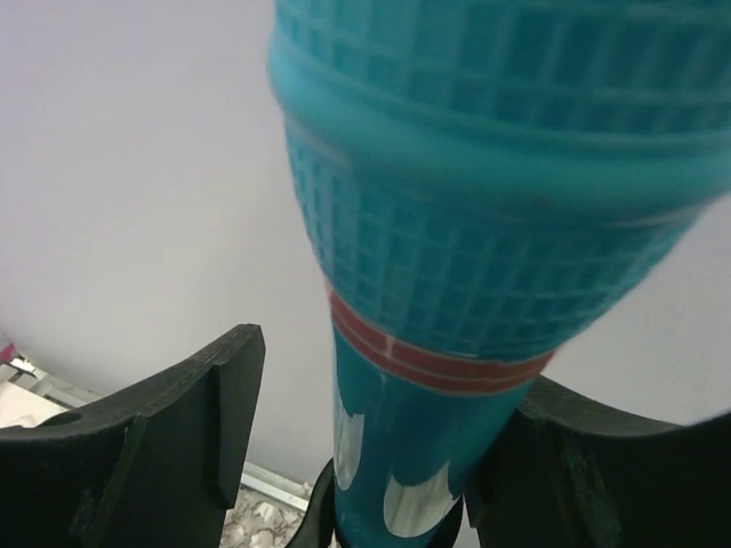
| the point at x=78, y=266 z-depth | 350 mm. |
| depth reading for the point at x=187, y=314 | 339 mm. |
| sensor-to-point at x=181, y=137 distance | 229 mm. |
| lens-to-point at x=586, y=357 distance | 238 mm. |
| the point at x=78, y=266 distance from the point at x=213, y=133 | 210 mm. |
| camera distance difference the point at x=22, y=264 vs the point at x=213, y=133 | 159 mm. |
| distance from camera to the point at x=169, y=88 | 211 mm. |
